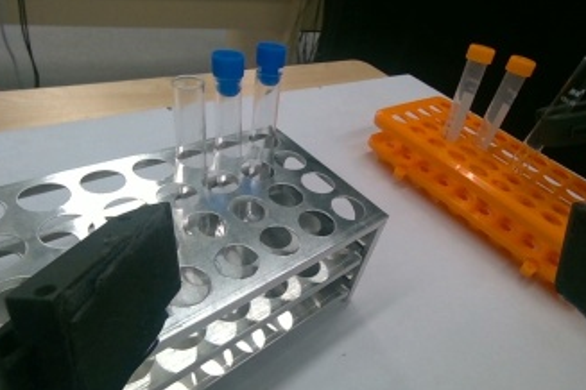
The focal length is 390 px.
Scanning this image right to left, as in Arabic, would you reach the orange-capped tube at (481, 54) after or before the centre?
Before
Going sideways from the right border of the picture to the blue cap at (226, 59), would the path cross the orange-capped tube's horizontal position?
Yes
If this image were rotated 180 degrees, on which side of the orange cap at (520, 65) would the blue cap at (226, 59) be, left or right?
Right
